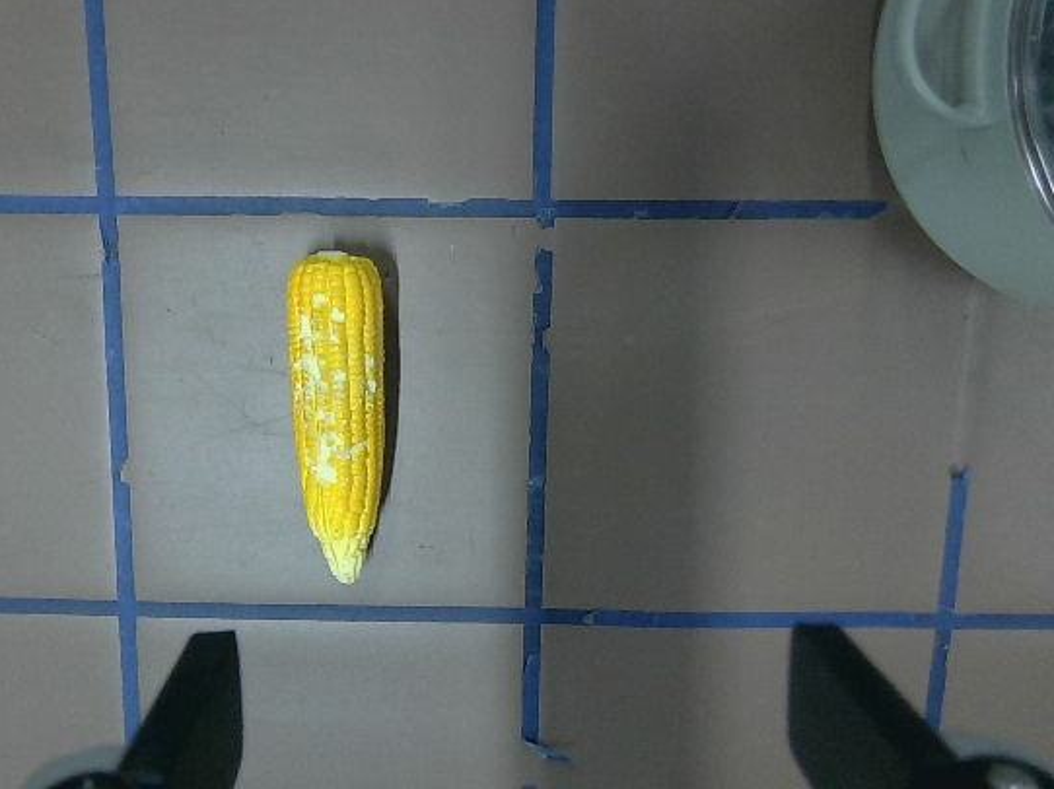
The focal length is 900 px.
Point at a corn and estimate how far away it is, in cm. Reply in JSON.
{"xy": [335, 284], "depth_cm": 46.6}
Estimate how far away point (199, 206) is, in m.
0.496
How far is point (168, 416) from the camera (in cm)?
51.8
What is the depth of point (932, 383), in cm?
50.3
